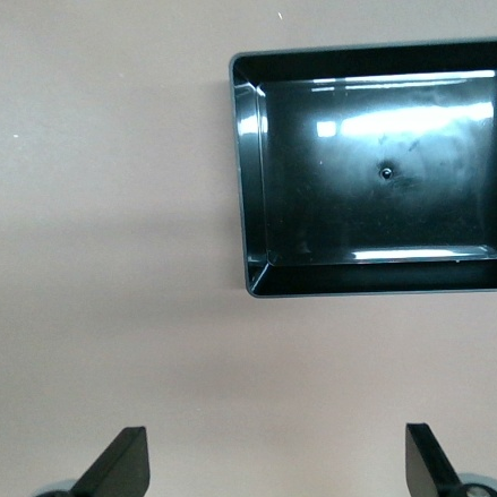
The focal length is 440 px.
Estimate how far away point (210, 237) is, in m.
0.556
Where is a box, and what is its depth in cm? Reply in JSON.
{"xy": [254, 159], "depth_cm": 51.0}
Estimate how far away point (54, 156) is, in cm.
53.7
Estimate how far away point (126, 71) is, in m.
0.509
